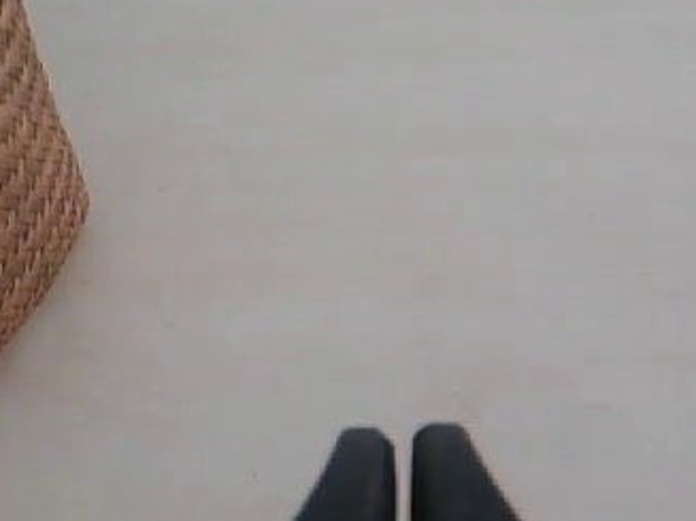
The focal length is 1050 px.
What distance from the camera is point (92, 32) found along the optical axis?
584 millimetres

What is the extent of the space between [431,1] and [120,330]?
0.28 m

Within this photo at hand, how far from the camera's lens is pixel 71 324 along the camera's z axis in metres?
0.40

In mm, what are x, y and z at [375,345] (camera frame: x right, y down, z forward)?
(10, 30, 376)

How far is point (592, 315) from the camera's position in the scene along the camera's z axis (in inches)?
14.82

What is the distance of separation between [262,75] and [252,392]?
21.6 cm

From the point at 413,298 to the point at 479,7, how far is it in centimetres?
23.7

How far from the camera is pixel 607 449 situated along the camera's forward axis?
33.0 centimetres

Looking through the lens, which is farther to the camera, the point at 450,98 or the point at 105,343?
the point at 450,98

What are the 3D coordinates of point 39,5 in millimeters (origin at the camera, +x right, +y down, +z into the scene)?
(-178, -148, 616)

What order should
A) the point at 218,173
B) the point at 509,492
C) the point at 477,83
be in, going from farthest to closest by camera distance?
1. the point at 477,83
2. the point at 218,173
3. the point at 509,492

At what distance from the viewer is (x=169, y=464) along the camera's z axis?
0.34m

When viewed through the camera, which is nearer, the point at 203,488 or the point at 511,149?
the point at 203,488

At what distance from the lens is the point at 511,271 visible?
1.308 feet

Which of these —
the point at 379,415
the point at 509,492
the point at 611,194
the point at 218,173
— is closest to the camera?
the point at 509,492

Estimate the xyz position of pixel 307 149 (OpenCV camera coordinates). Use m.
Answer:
(-0.018, -0.050, 0.476)

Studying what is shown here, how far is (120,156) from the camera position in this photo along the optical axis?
1.594ft

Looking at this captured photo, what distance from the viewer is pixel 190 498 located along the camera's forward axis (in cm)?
33.3

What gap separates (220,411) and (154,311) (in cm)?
6.0

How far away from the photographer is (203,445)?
13.75 inches

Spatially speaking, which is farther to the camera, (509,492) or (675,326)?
(675,326)

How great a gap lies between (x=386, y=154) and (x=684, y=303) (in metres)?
0.15

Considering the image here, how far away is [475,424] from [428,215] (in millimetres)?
112
